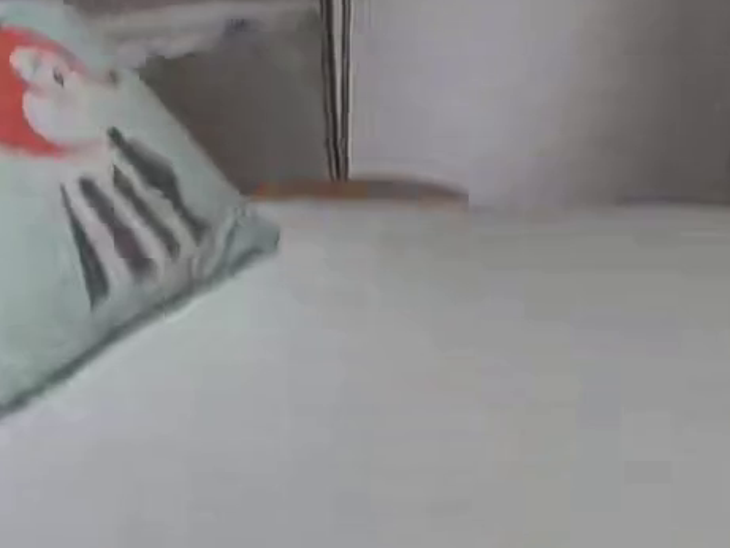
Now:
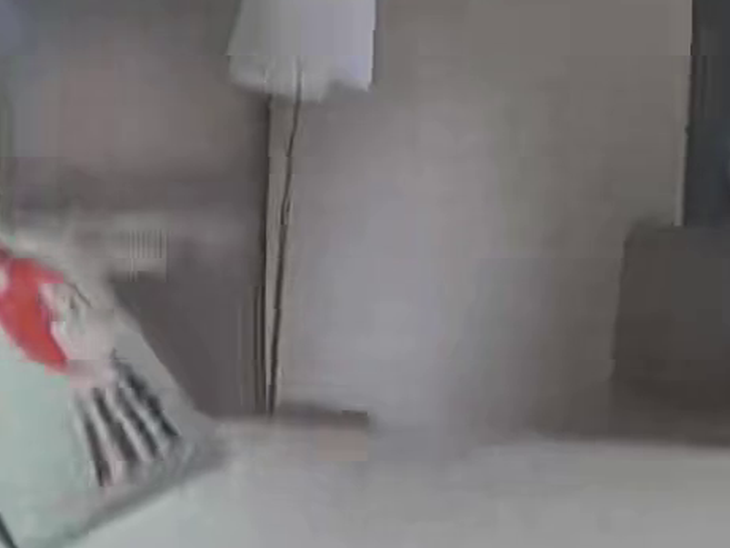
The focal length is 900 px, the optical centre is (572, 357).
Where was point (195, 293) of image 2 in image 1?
[252, 72]
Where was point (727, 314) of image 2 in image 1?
out of view
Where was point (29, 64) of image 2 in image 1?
out of view
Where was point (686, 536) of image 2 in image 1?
out of view
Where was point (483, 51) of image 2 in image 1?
out of view
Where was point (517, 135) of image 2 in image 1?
out of view
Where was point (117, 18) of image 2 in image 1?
out of view
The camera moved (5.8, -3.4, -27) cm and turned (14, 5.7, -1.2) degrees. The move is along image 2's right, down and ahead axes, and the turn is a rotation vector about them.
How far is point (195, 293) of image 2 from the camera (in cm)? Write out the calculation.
Same point in image 1: (252, 72)
Lens distortion: too large to triangulate
Depth by eye ~ 234.2 cm
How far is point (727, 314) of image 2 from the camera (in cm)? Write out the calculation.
Same point in image 1: out of view, so can't triangulate
Depth by eye ~ 202.5 cm
